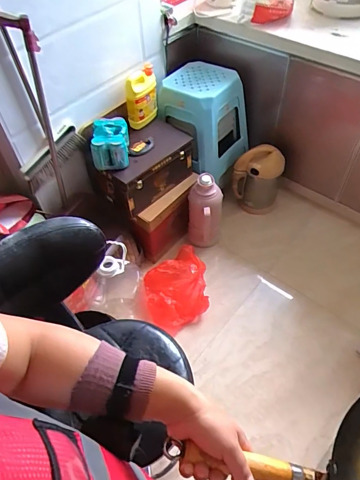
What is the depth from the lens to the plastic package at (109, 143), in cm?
141.1
